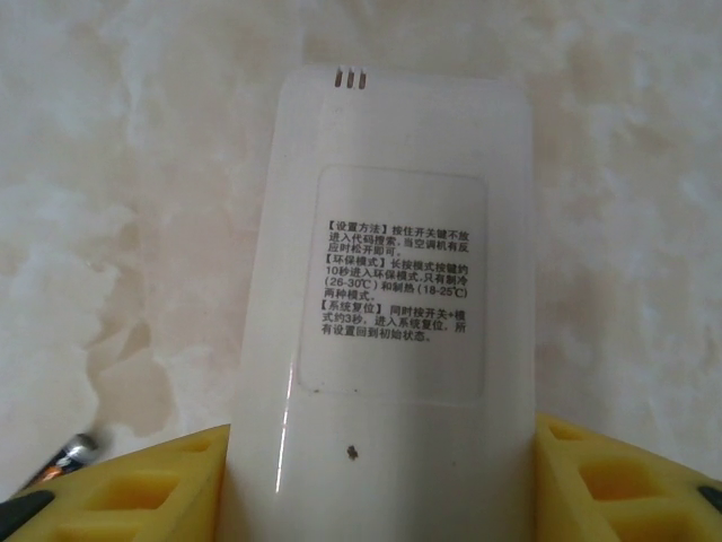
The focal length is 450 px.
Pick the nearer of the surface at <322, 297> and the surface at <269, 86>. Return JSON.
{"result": "surface at <322, 297>"}
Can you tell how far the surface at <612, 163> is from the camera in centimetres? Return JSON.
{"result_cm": 25.0}
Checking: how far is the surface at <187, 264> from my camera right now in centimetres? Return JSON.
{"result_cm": 16.7}
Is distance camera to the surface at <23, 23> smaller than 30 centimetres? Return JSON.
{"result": true}
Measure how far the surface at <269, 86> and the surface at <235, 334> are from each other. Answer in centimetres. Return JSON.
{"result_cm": 10.3}
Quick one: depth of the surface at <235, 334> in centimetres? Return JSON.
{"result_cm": 17.0}
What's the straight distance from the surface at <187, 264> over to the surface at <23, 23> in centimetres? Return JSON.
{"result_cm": 10.1}
